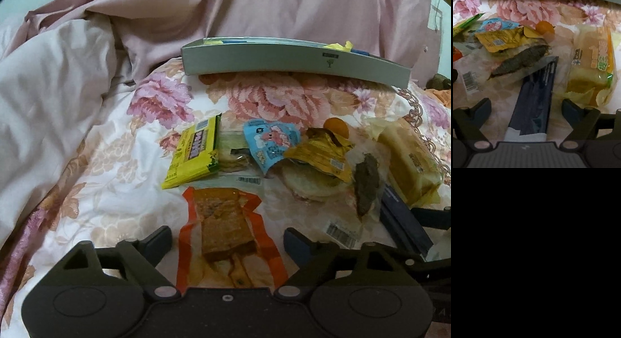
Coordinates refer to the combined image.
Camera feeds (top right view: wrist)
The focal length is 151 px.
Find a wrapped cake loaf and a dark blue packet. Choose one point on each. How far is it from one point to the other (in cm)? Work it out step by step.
Wrapped cake loaf: at (593, 66), depth ≈ 13.8 cm
Dark blue packet: at (535, 96), depth ≈ 15.2 cm
Offset across the image ≈ 6.6 cm
Depth offset = 15.2 − 13.8 = 1.4 cm
Total distance = √(offset across the image² + depth offset²) = √(6.6² + 1.4²) = 6.7 cm
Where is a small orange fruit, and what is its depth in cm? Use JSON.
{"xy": [545, 27], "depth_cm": 23.6}
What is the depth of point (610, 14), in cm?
23.8
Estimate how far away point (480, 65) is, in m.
0.186
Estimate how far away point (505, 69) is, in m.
0.173
